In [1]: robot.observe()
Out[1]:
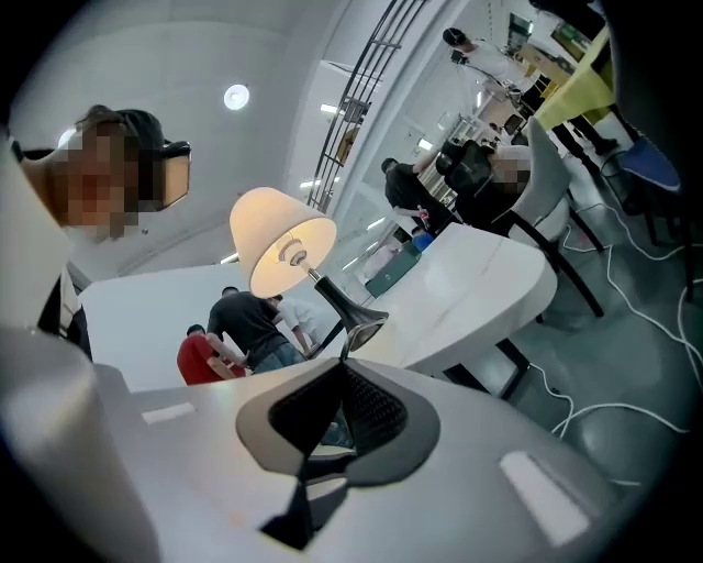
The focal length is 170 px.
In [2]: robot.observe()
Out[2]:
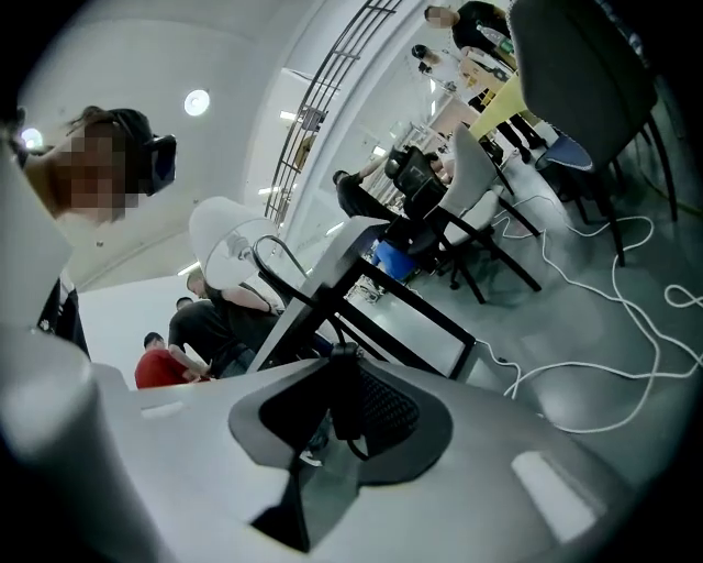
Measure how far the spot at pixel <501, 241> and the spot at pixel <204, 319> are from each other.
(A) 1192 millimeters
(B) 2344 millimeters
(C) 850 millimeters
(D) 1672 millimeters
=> (B)
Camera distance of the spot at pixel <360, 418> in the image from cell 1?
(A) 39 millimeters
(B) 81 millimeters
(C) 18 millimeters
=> (B)
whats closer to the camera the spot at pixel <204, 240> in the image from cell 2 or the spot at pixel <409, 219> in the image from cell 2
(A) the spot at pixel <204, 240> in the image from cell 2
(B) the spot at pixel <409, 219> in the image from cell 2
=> (A)
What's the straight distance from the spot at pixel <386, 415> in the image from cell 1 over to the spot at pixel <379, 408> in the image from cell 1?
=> 5 millimeters.
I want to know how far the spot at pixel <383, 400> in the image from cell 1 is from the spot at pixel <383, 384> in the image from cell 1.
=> 9 millimeters.
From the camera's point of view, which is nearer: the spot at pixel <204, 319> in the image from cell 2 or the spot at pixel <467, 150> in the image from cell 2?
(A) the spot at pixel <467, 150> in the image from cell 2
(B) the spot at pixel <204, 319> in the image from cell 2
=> (A)
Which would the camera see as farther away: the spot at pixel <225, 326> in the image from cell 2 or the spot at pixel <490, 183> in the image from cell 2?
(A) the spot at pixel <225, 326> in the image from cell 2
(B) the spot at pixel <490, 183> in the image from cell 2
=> (A)
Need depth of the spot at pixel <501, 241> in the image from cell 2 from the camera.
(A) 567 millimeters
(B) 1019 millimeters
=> (B)
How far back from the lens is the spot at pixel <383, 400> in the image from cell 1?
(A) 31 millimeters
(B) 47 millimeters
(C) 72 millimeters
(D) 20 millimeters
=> (C)
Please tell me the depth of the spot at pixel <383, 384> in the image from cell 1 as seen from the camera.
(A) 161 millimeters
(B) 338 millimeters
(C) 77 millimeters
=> (C)
